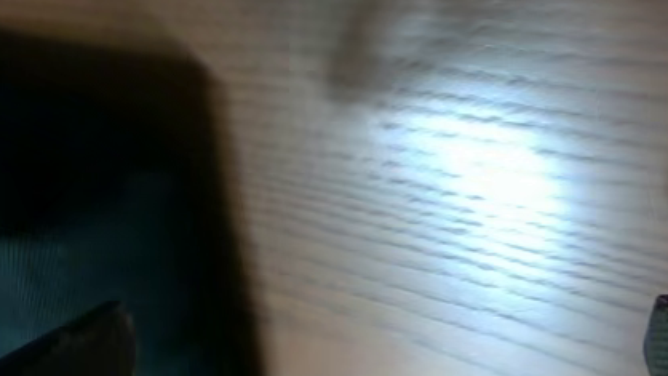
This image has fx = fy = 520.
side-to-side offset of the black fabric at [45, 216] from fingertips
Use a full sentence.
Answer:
The arm's lateral step to align the jaws with the black fabric at [45, 216] is 10.1 centimeters left.
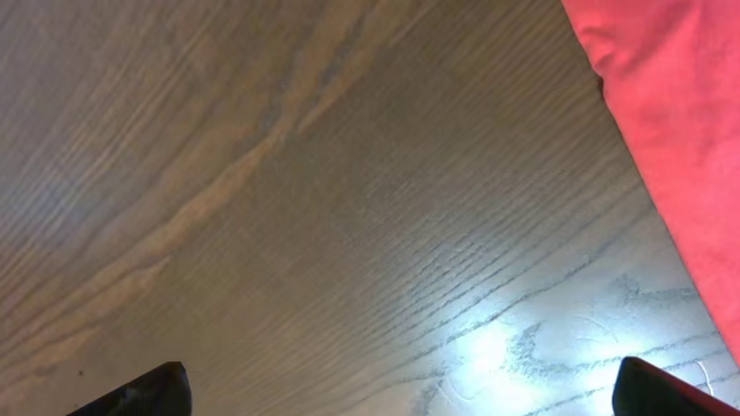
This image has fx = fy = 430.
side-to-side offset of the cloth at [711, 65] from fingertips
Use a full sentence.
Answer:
The arm's lateral step to align the jaws with the cloth is 14.6 centimeters right.
